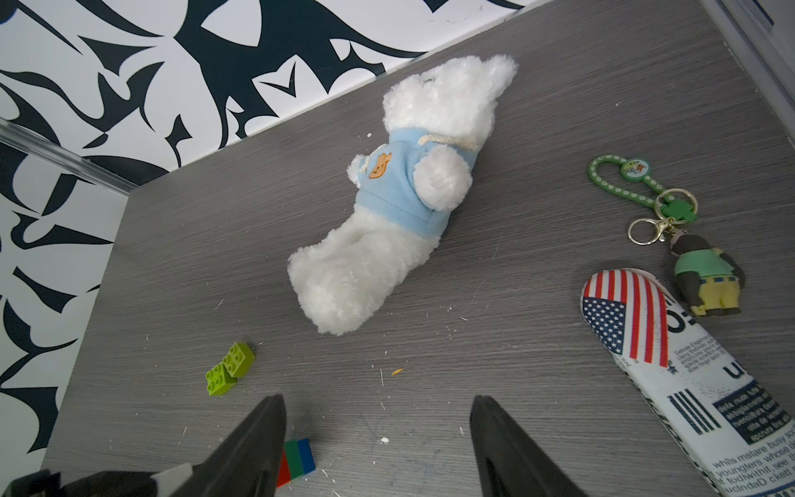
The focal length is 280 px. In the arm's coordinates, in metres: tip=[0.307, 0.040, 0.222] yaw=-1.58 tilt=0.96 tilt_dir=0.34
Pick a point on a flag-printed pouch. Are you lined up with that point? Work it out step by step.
Flag-printed pouch: at (710, 432)
Spot straight below the gripper: (480, 392)
Gap right in the image ≈ 0.146 m
Gap up in the image ≈ -0.019 m
Image right, in the arm's axes = (cos(yaw), sin(yaw)) = (cos(-1.58), sin(-1.58)) = (-0.009, -1.000)
Image up, in the arm's axes = (-sin(yaw), cos(yaw)) = (1.000, -0.009)
Move = gap right × image right + gap up × image up = 0.146 × (-0.009, -1.000) + (-0.019) × (1.000, -0.009) = (-0.020, -0.146) m
Goal = tip + move = (0.307, 0.040) + (-0.020, -0.146) = (0.287, -0.106) m
Length of the move = √((-0.020)² + (-0.146)²) = 0.147 m
Lined up (within 0.02 m)? 0.147 ≥ 0.02, so no
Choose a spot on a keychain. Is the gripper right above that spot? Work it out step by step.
Keychain: at (710, 278)
Spot straight below the gripper: (480, 392)
Gap right in the image ≈ 0.181 m
Gap up in the image ≈ 0.078 m
Image right, in the arm's axes = (cos(yaw), sin(yaw)) = (cos(-1.58), sin(-1.58)) = (-0.009, -1.000)
Image up, in the arm's axes = (-sin(yaw), cos(yaw)) = (1.000, -0.009)
Move = gap right × image right + gap up × image up = 0.181 × (-0.009, -1.000) + 0.078 × (1.000, -0.009) = (0.076, -0.182) m
Goal = tip + move = (0.307, 0.040) + (0.076, -0.182) = (0.383, -0.142) m
Length of the move = √(0.076² + (-0.182)²) = 0.197 m
Lined up (within 0.02 m)? 0.197 ≥ 0.02, so no
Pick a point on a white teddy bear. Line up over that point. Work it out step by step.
White teddy bear: at (368, 270)
Spot straight below the gripper: (480, 392)
Gap right in the image ≈ -0.064 m
Gap up in the image ≈ 0.089 m
Image right, in the arm's axes = (cos(yaw), sin(yaw)) = (cos(-1.58), sin(-1.58)) = (-0.009, -1.000)
Image up, in the arm's axes = (-sin(yaw), cos(yaw)) = (1.000, -0.009)
Move = gap right × image right + gap up × image up = -0.064 × (-0.009, -1.000) + 0.089 × (1.000, -0.009) = (0.090, 0.063) m
Goal = tip + move = (0.307, 0.040) + (0.090, 0.063) = (0.397, 0.103) m
Length of the move = √(0.090² + 0.063²) = 0.110 m
Lined up already (within 0.02 m)? 0.110 ≥ 0.02, so no
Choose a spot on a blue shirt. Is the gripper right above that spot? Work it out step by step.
Blue shirt: at (387, 195)
Spot straight below the gripper: (480, 392)
Gap right in the image ≈ -0.055 m
Gap up in the image ≈ 0.167 m
Image right, in the arm's axes = (cos(yaw), sin(yaw)) = (cos(-1.58), sin(-1.58)) = (-0.009, -1.000)
Image up, in the arm's axes = (-sin(yaw), cos(yaw)) = (1.000, -0.009)
Move = gap right × image right + gap up × image up = -0.055 × (-0.009, -1.000) + 0.167 × (1.000, -0.009) = (0.167, 0.053) m
Goal = tip + move = (0.307, 0.040) + (0.167, 0.053) = (0.474, 0.093) m
Length of the move = √(0.167² + 0.053²) = 0.175 m
Lined up (within 0.02 m)? 0.175 ≥ 0.02, so no
